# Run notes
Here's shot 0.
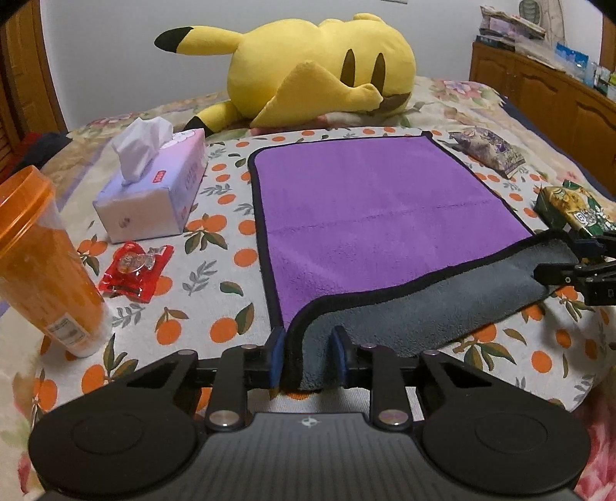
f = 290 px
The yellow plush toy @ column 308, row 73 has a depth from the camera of 14.2 in.
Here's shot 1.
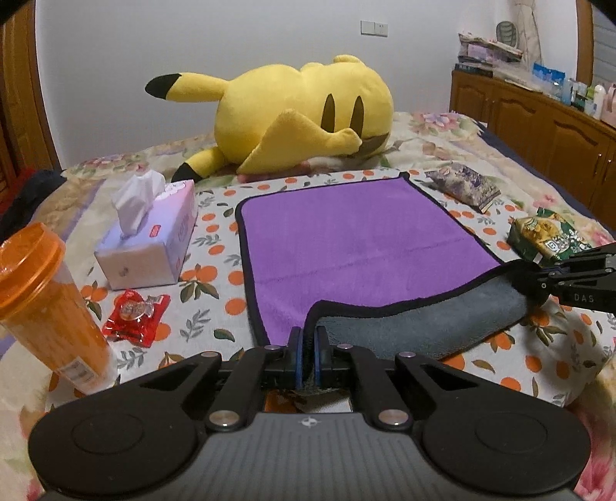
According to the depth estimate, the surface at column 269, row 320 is 9.5 in from the camera.
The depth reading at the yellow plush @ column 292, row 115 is 16.3 in.
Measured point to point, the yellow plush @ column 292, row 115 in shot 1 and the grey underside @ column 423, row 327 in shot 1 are 14.8 in apart.
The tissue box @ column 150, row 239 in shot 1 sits 9.9 in from the camera.
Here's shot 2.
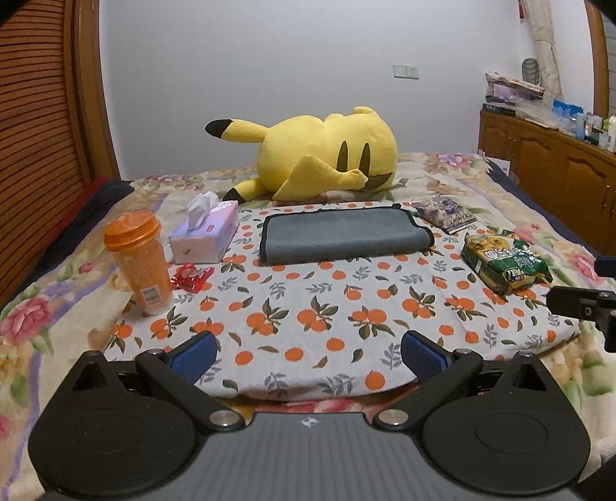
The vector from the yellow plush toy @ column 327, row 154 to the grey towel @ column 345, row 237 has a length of 12.1 in.
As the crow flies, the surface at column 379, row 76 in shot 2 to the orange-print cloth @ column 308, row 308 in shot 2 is 65.9 in.
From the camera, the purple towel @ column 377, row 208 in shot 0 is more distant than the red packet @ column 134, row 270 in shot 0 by 2.6 in.
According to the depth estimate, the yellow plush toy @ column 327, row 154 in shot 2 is 27.0 in from the camera.
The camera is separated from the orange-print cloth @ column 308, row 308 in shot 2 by 14.6 in.
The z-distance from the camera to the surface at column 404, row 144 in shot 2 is 66.7 in.
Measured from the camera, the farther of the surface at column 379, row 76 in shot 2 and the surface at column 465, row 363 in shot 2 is the surface at column 379, row 76 in shot 2.
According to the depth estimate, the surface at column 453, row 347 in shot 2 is 11.6 in from the camera.
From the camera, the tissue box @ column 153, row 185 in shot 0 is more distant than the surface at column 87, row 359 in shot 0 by 2.3 in.
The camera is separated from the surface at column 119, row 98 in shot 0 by 43.9 in.
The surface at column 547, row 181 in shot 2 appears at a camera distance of 42.6 in.
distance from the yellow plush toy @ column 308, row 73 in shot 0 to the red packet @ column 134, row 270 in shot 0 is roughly 14.2 in
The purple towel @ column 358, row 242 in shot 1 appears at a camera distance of 12.8 in.
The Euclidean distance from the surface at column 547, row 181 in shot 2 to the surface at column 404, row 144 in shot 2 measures 37.5 in.
